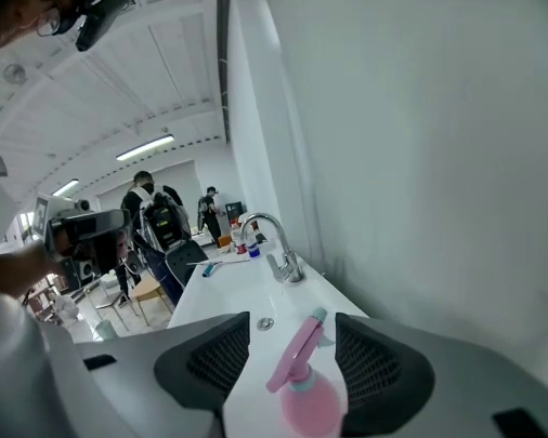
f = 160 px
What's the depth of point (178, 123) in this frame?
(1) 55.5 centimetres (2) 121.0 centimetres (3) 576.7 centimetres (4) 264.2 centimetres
4
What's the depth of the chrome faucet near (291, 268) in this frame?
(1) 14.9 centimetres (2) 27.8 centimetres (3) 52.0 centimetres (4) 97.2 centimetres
3
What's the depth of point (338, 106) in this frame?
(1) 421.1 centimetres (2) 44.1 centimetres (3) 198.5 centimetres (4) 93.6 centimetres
2
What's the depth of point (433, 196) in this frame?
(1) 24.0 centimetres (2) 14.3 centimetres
1
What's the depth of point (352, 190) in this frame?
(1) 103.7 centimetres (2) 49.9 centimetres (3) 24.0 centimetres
2
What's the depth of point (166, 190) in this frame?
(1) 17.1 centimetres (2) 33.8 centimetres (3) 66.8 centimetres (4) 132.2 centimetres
4
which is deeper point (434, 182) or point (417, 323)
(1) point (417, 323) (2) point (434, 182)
1
